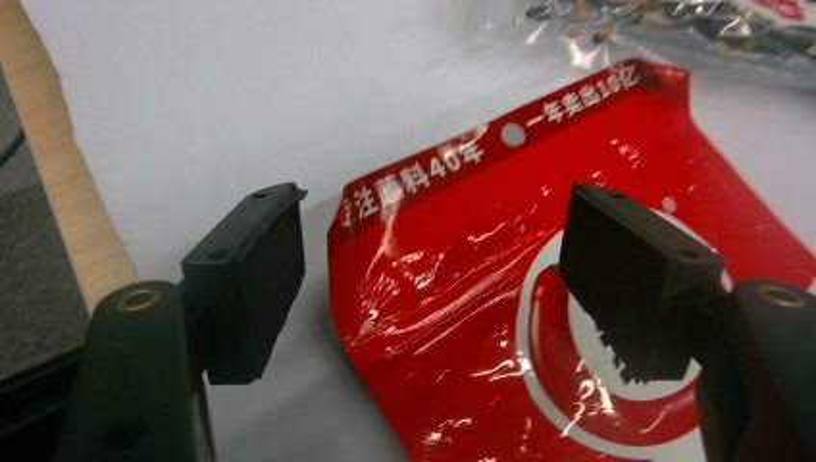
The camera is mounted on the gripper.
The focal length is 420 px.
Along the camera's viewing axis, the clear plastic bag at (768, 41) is 7 inches out.
